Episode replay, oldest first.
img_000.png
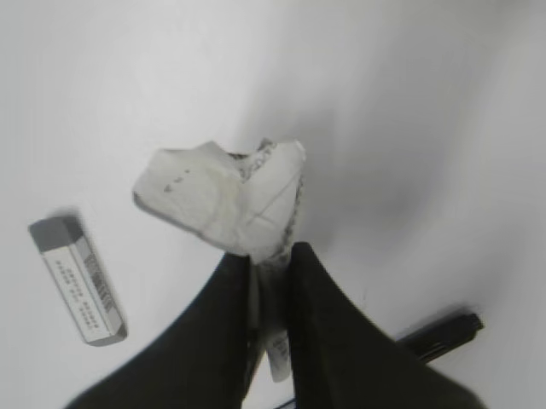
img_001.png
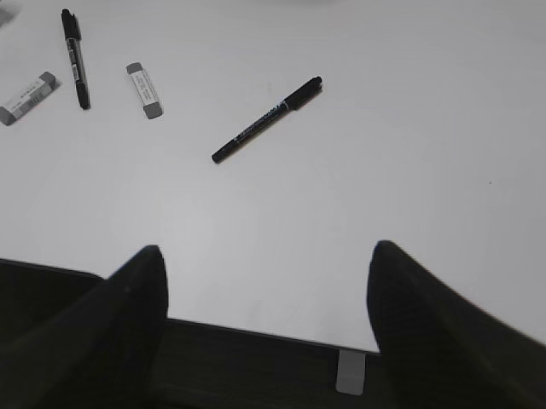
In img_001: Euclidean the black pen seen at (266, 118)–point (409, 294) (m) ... 0.32
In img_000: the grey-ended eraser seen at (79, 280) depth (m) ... 0.17
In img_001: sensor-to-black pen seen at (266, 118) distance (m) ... 0.39
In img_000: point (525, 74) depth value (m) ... 0.16
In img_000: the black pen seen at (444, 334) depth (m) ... 0.19
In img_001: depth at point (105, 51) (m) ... 0.44
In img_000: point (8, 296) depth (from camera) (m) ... 0.19
